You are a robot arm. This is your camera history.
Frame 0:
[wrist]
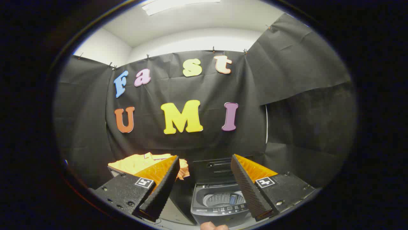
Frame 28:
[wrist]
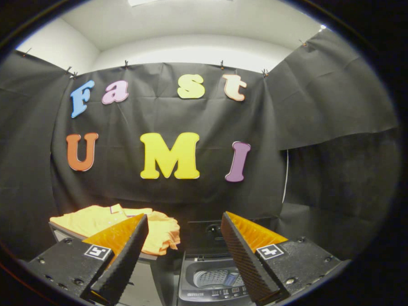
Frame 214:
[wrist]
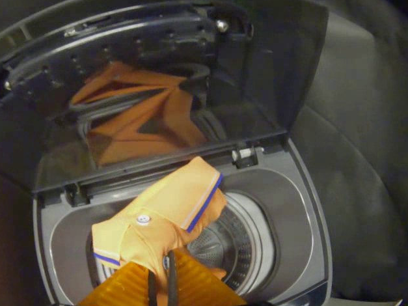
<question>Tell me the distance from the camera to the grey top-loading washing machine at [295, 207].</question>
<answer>~247 millimeters</answer>
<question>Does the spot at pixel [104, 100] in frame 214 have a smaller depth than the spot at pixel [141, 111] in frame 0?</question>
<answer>yes</answer>
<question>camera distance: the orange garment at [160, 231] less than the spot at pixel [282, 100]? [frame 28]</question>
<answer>yes</answer>
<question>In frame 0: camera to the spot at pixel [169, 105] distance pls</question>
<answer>~897 millimeters</answer>
